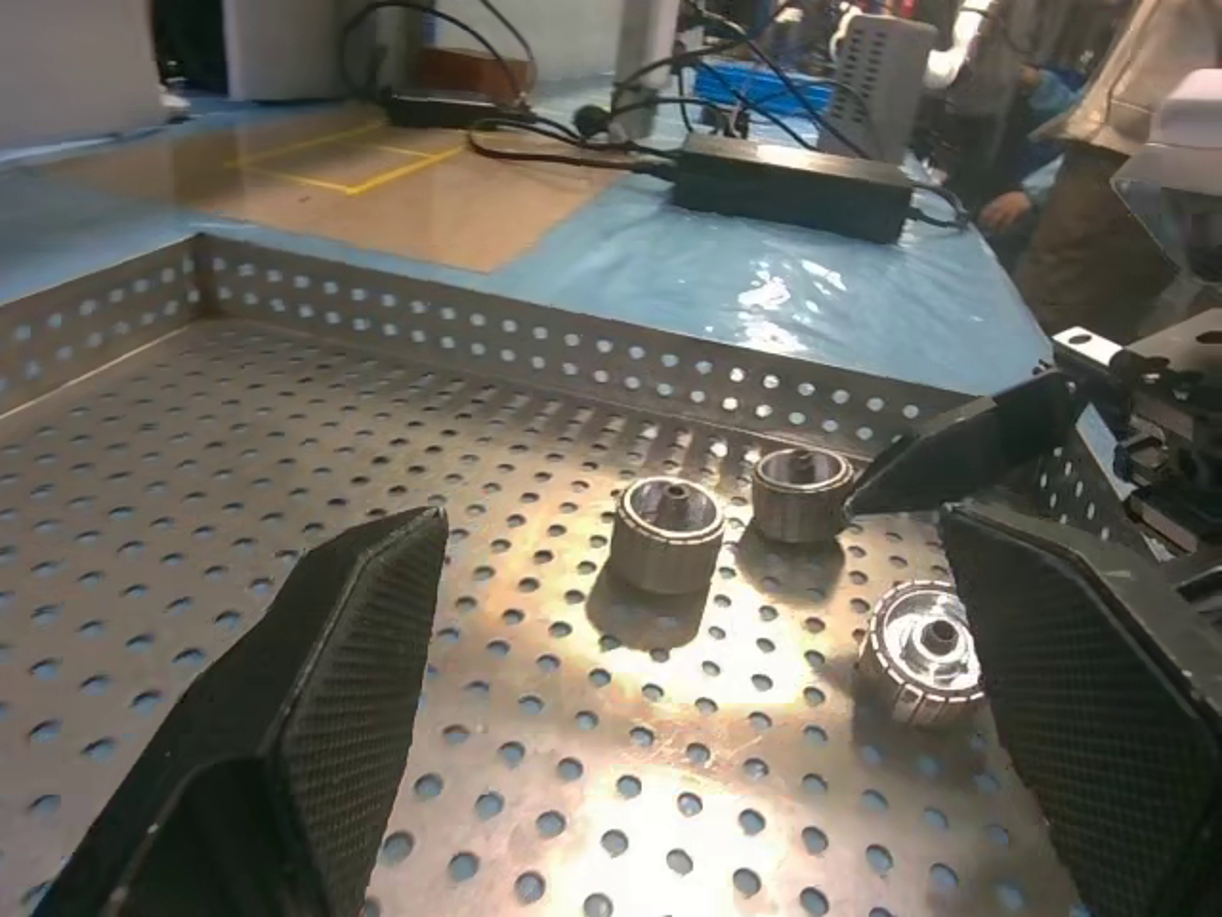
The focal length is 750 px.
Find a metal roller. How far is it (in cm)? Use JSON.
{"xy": [669, 533], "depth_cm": 22.5}
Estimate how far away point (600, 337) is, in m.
0.33
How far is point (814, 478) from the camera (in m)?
0.28
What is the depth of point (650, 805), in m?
0.17
